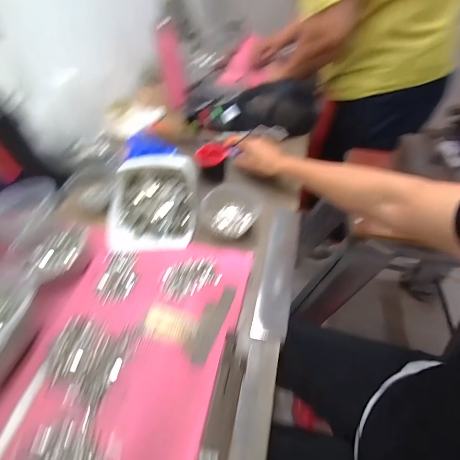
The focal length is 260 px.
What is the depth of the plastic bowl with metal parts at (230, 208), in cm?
48.9
